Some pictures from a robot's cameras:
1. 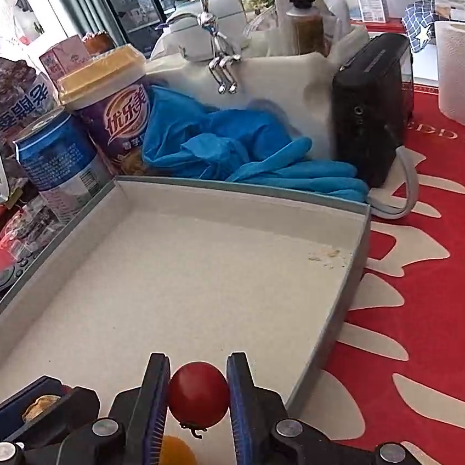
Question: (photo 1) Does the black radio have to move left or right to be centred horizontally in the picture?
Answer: Left

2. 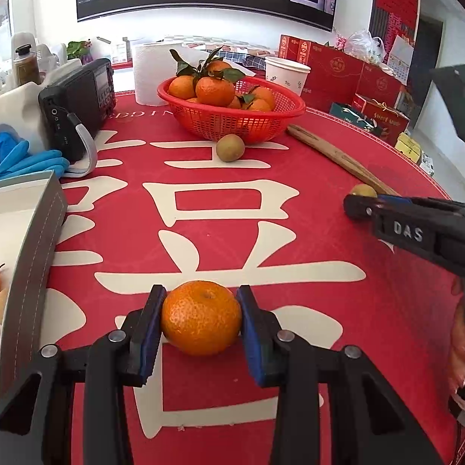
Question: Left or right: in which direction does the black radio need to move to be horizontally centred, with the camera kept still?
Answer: Right

